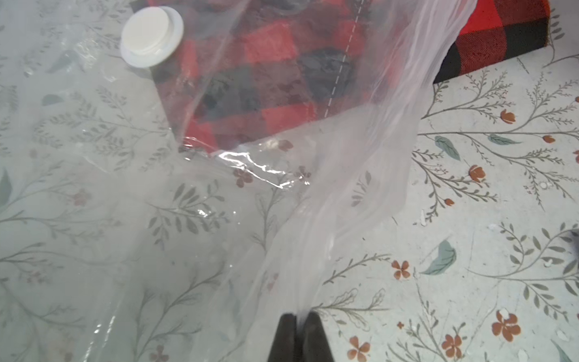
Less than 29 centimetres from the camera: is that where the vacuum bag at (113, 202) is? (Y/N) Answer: Y
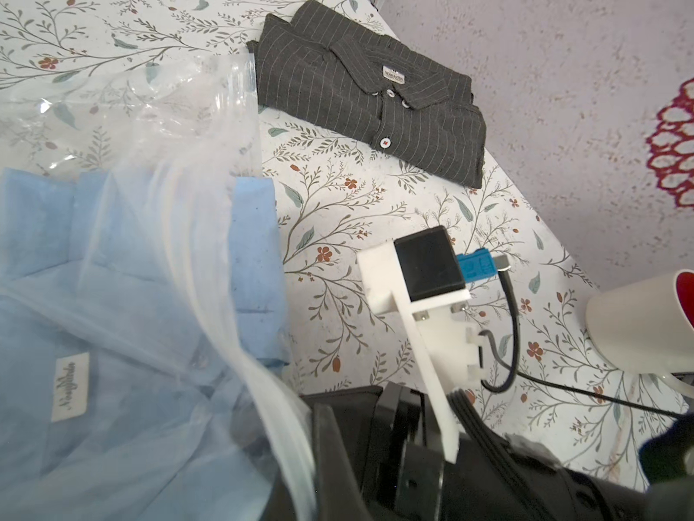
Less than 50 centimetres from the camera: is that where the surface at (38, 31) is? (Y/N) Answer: Y
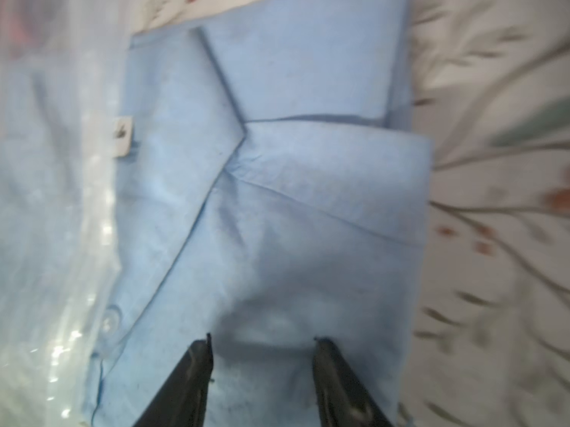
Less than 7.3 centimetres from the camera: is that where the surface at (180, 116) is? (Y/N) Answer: N
